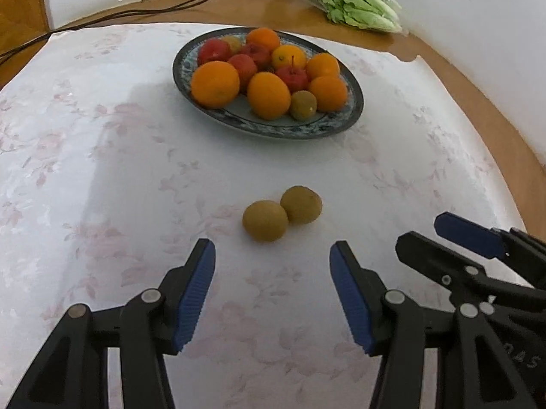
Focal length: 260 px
Say which is nearer to the lens: the white floral cloth or the oval blue-patterned ceramic plate.
a: the oval blue-patterned ceramic plate
b: the white floral cloth
-> b
For the log: distance between the small brownish-green kiwi @ x=265, y=220 and the white floral cloth @ x=92, y=177?
a: 47 centimeters
b: 23 centimeters
c: 6 centimeters
d: 12 centimeters
-> d
width check, the small brownish-green kiwi @ x=265, y=220 vs 1.1 centimeters: is it wider
a: No
b: Yes
-> b
i need the depth for the small brownish-green kiwi @ x=265, y=220
a: 24 centimeters
b: 14 centimeters
-> b
